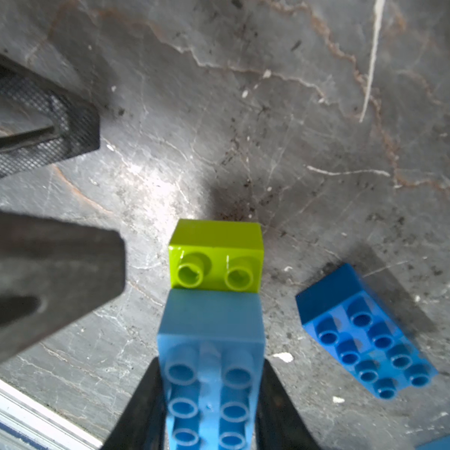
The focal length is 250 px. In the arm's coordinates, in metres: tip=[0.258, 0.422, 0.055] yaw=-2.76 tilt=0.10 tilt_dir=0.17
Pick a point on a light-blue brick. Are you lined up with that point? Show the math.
Light-blue brick: at (209, 323)
Where the gripper would land: (217, 369)
Offset right in the image ≈ -0.002 m
Offset up in the image ≈ 0.028 m
Image right, in the arm's axes = (cos(yaw), sin(yaw)) = (cos(-2.76), sin(-2.76)) = (-0.928, -0.372)
Image up, in the arm's axes = (-sin(yaw), cos(yaw)) = (0.372, -0.928)
Move = offset right · image right + offset up · image up = -0.002 · (-0.928, -0.372) + 0.028 · (0.372, -0.928) = (0.012, -0.025) m
New position = tip + move = (0.258, 0.422) + (0.012, -0.025) = (0.270, 0.397) m
Length of the move = √(0.012² + (-0.025)²) = 0.028 m
Lined up (within 0.02 m)? 0.028 ≥ 0.02, so no
